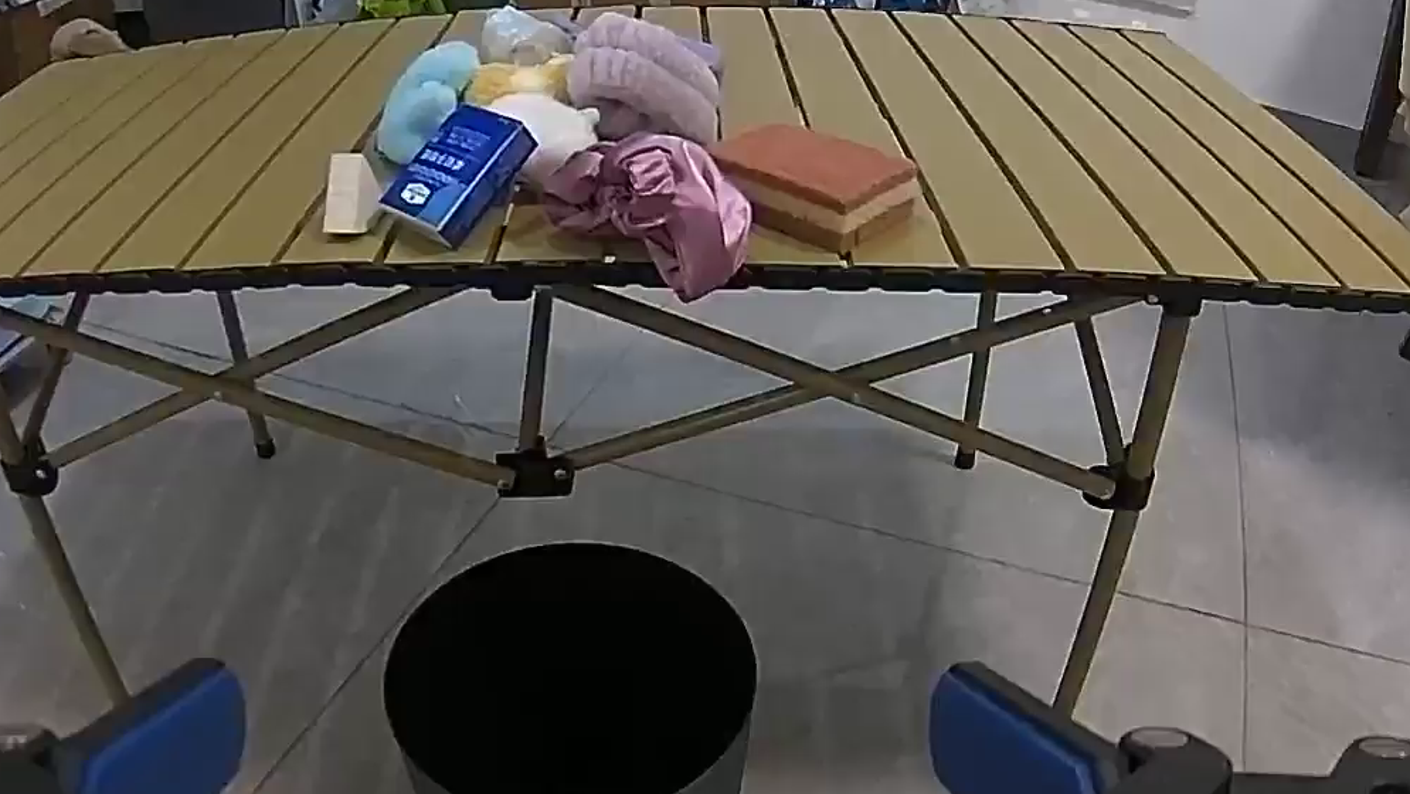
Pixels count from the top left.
[request] Estimate how far from the lens the pink satin cloth at (655, 189) is. Answer in centimeters.
[reply] Approx. 45.9 cm.
[request] Which is nearer to the camera, would you say: the round black bin at (568, 701) or the blue tissue packet at (482, 151)?
[reply] The blue tissue packet.
[request] How big is the blue tissue packet at (482, 151) along its longest side (centimeters)?
[reply] Approx. 7.8 cm.
